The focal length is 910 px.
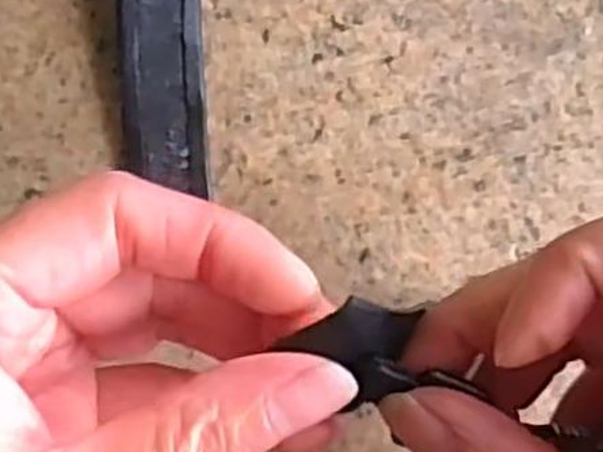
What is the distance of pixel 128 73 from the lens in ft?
0.832

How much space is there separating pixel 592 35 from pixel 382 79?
6.4cm

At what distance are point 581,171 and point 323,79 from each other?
0.265 feet

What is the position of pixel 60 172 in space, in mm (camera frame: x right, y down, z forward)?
(-68, -15, 258)

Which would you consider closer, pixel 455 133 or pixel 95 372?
pixel 95 372

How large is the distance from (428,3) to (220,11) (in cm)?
6.1

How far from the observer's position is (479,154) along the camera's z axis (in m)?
0.265

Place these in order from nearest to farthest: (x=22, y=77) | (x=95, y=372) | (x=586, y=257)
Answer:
(x=586, y=257) < (x=95, y=372) < (x=22, y=77)

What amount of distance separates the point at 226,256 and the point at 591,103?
14.9 cm

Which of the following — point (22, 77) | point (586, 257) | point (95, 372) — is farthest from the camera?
point (22, 77)

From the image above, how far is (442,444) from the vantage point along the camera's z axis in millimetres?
173

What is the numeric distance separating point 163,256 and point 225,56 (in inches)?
4.35

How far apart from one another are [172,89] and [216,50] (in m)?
0.017

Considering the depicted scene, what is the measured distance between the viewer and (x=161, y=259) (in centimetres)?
16.5

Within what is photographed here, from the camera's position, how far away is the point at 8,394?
0.157 m

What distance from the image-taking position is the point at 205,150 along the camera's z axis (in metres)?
0.259

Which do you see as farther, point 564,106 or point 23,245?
point 564,106

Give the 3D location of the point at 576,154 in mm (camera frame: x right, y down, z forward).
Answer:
(81, -21, 267)

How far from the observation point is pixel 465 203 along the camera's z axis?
0.265 meters

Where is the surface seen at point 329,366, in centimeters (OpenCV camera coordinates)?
(0.5, 2.5, 16.4)

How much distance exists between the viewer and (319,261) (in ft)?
0.863

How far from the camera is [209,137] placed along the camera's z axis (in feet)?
0.853

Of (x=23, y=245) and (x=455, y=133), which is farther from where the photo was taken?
(x=455, y=133)
